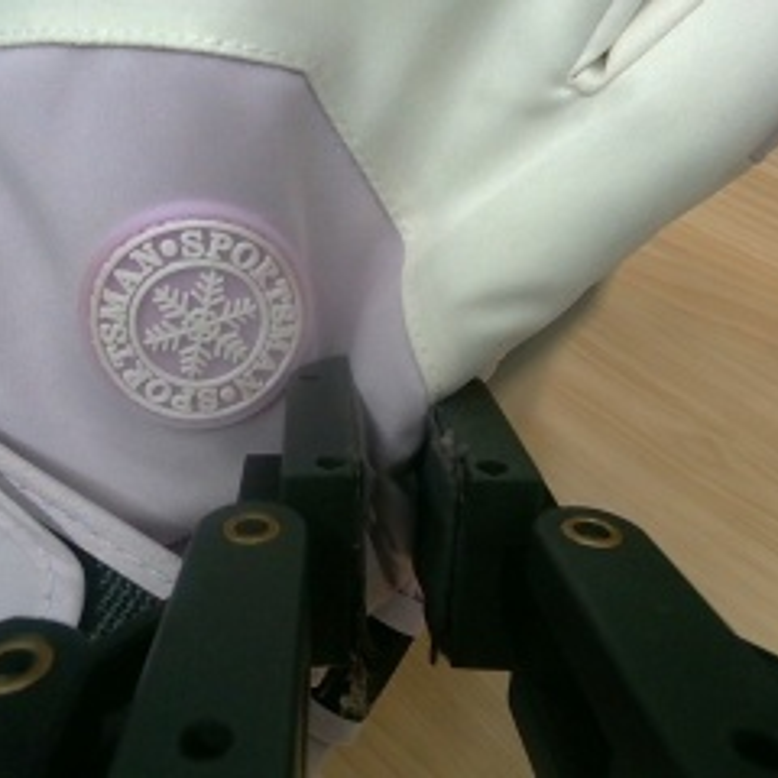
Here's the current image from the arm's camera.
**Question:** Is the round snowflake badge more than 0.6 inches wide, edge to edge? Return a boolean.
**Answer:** true

